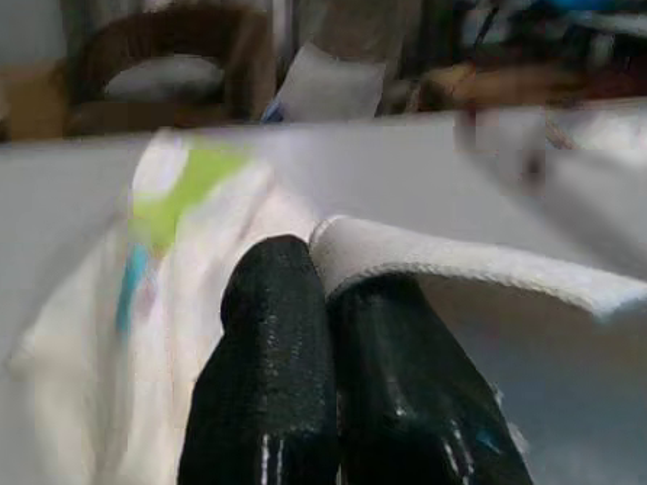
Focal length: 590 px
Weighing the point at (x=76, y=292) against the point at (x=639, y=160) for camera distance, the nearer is the point at (x=76, y=292).
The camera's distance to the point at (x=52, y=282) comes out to 16.7 in.
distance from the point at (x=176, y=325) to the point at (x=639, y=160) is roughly 20.9 in
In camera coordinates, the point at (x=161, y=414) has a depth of 10.0 in.
